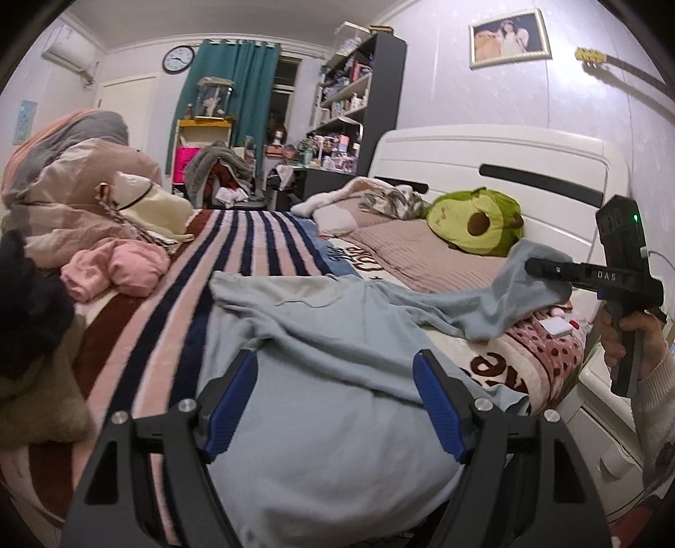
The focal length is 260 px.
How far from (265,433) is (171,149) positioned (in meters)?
3.149

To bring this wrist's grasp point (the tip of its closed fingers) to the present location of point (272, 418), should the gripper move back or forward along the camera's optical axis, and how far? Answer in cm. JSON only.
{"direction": "forward", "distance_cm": 8.8}

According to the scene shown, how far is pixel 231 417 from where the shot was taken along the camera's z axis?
0.250 feet

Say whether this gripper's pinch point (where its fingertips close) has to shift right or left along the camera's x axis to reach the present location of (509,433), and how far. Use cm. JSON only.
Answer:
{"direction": "right", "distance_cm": 5.6}

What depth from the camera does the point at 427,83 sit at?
3.959 feet

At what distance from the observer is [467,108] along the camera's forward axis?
3.198ft

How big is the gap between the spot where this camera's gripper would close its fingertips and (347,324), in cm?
27.5

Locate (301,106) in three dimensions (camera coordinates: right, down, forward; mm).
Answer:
(-434, -2195, 2615)

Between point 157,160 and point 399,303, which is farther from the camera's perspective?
point 157,160

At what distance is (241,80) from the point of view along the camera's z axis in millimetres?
2103

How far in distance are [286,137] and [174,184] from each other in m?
1.423

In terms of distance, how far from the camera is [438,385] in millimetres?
85

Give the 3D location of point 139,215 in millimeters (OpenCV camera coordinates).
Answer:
(-517, -180, 515)

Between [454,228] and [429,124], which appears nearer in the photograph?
[454,228]

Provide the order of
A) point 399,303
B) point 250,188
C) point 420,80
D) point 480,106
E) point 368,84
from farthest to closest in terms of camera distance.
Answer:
1. point 250,188
2. point 368,84
3. point 420,80
4. point 480,106
5. point 399,303

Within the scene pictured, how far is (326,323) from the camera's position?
1.317ft

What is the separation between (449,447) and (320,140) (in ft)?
8.340

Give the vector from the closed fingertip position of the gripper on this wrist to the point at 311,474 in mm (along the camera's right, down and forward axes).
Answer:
(-21, 125, 43)

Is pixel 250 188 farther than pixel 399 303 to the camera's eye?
Yes

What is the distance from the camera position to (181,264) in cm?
54.5

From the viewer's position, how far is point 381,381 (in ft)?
0.911

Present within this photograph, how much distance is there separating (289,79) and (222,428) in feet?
11.732

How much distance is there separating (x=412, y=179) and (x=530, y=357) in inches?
43.52

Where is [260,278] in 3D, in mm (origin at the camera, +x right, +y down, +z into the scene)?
(-146, -11, 486)

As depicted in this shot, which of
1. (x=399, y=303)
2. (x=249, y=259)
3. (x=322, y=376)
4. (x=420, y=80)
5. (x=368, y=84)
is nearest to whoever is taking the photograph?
(x=322, y=376)

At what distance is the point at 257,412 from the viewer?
0.726ft

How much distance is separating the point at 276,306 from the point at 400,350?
210 mm
